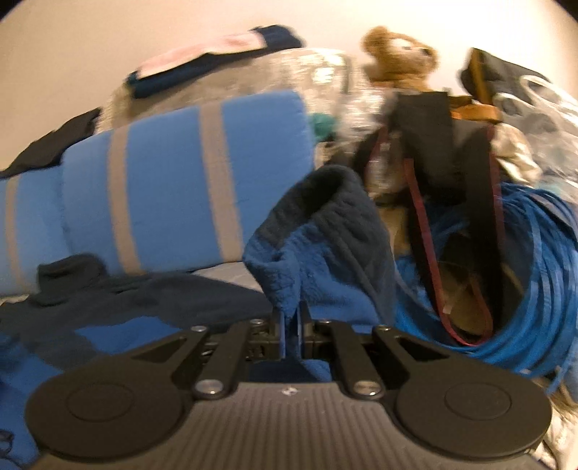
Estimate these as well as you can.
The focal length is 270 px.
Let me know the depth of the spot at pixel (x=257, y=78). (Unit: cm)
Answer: The spot at pixel (x=257, y=78) is at a depth of 55.1 centimeters.
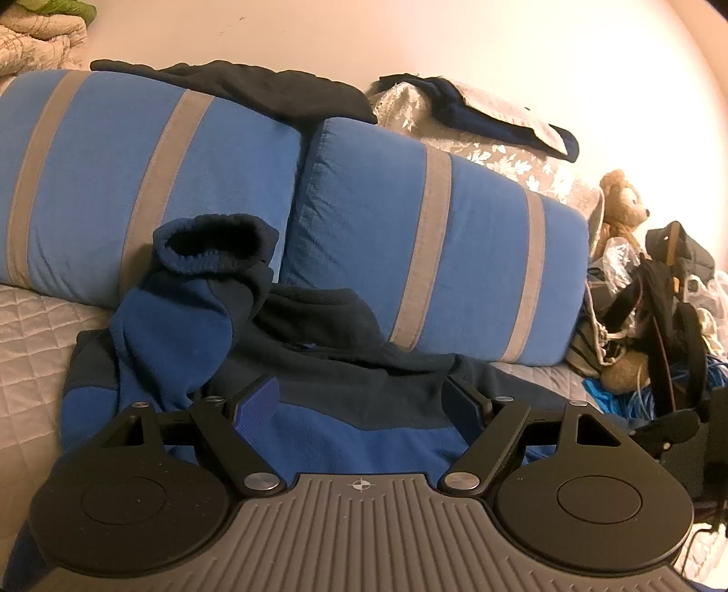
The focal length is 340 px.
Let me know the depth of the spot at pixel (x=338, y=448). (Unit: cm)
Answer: The spot at pixel (x=338, y=448) is at a depth of 23.3 centimeters.
